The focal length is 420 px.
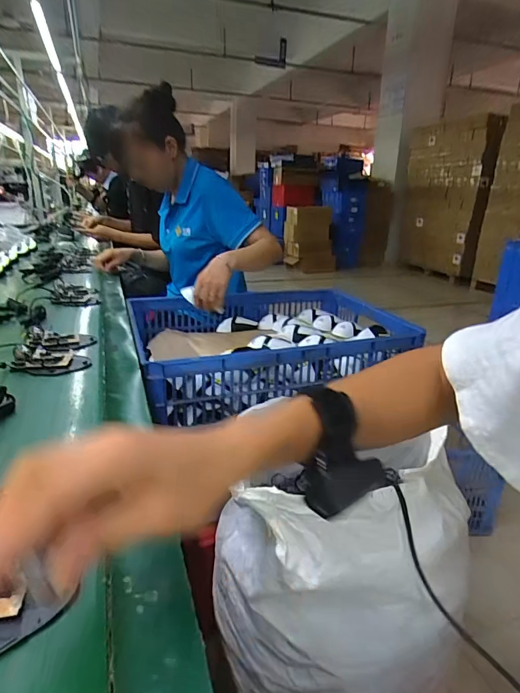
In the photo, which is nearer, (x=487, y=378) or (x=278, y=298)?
(x=487, y=378)

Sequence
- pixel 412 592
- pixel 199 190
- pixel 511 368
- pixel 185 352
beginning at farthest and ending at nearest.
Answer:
pixel 199 190, pixel 185 352, pixel 412 592, pixel 511 368

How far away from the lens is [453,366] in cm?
35.1

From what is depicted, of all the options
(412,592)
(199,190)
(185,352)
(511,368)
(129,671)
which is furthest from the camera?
(199,190)

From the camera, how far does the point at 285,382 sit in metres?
0.928

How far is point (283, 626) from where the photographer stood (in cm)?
43.2

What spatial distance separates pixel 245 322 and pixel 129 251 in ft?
1.437

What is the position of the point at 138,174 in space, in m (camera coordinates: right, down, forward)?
(-0.363, -0.514, 1.251)

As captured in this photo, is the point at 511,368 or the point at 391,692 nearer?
the point at 511,368

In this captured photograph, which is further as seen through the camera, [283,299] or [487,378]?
[283,299]

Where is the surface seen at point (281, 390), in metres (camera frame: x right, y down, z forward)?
(0.045, 0.091, 0.870)

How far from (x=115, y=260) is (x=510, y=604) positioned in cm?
145.9

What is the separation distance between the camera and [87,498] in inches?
9.02

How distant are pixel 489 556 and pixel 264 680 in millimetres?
1040

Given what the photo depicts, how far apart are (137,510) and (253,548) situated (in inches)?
10.13

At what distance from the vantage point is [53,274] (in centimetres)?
122.9

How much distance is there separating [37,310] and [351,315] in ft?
2.702

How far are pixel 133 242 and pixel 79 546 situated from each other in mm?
1811

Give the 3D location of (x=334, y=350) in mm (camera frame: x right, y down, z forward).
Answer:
(155, 8, 873)

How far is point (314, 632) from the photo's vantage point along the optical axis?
0.433 meters

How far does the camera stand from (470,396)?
0.336 metres

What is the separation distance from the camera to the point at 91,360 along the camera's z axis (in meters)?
0.639

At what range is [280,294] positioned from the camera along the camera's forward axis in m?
1.282
